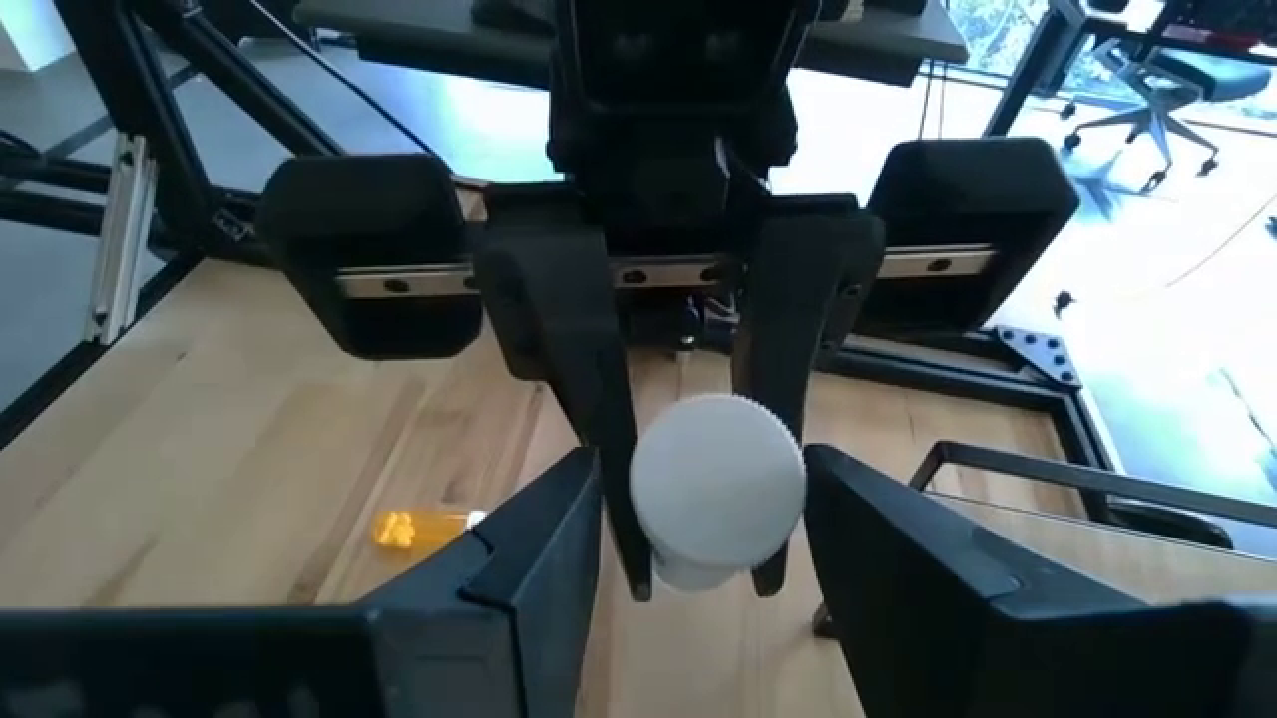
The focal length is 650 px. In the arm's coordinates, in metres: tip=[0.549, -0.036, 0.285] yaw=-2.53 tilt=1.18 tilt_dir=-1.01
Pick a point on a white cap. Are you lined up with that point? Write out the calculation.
White cap: at (715, 465)
Spot straight below the gripper: (712, 471)
Gap right in the picture ≈ -0.002 m
Gap up in the picture ≈ -0.006 m
Picture right, in the arm's axes = (cos(yaw), sin(yaw)) = (cos(-2.53), sin(-2.53)) = (-0.819, -0.574)
Picture up, in the arm's axes = (-sin(yaw), cos(yaw)) = (0.574, -0.819)
Move = gap right × picture right + gap up × picture up = -0.002 × (-0.819, -0.574) + (-0.006) × (0.574, -0.819) = (-0.002, 0.006) m
New position = tip + move = (0.549, -0.036) + (-0.002, 0.006) = (0.547, -0.030) m
Distance to move = √((-0.002)² + 0.006²) = 0.006 m
Lined up (within 0.02 m)? 0.006 < 0.02, so yes
